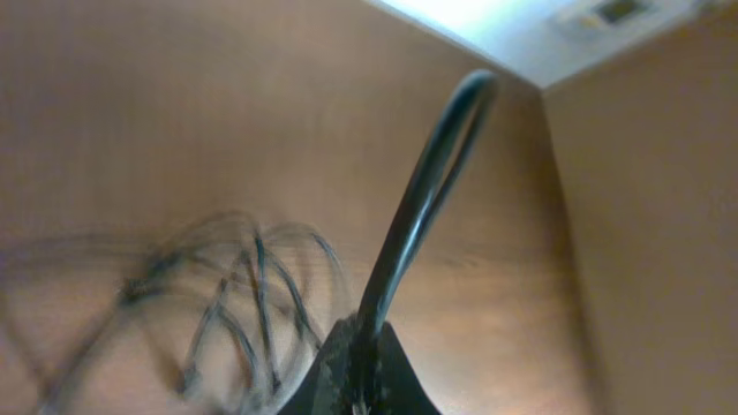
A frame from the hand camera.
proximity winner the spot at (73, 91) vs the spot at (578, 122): the spot at (73, 91)
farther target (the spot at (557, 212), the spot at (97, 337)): the spot at (557, 212)
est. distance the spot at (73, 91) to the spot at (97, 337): 19.5 cm
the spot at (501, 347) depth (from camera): 57.4 cm
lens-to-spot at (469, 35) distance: 69.9 cm
